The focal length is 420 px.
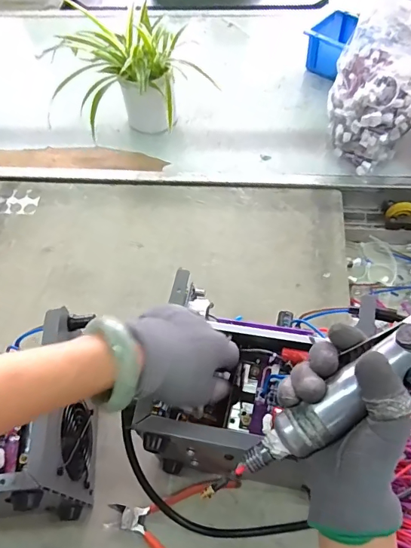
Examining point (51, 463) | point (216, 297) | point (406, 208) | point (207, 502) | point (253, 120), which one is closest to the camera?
point (51, 463)

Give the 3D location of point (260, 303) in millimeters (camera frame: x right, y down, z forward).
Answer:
(79, 44, 604)

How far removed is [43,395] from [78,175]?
562mm

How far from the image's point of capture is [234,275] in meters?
0.633

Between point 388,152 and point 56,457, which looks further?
point 388,152

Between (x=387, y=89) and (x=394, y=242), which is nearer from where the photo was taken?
(x=387, y=89)

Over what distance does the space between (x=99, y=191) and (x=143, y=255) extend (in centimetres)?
15.4

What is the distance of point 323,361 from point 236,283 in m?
0.322

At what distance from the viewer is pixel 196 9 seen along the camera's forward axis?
106.1 centimetres

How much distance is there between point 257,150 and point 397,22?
26.2 cm

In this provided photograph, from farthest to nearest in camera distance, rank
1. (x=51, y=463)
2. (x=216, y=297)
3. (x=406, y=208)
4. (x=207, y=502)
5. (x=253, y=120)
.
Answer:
(x=253, y=120) > (x=406, y=208) > (x=216, y=297) > (x=207, y=502) > (x=51, y=463)

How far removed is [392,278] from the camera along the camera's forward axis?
68.1 centimetres

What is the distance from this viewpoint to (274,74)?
900 millimetres

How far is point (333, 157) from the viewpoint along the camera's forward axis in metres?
0.744

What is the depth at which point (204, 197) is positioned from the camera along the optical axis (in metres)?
0.712

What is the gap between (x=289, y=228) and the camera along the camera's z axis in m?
0.671

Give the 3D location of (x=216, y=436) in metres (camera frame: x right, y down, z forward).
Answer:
(0.010, 0.153, 0.384)

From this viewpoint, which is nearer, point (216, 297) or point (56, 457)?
point (56, 457)

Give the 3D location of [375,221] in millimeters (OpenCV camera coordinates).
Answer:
(287, -85, 720)

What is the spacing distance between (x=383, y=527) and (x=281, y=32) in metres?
1.002

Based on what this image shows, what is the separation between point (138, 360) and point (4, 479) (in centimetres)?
18.0

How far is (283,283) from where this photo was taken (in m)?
0.618

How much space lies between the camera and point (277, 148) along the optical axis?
77.6 centimetres
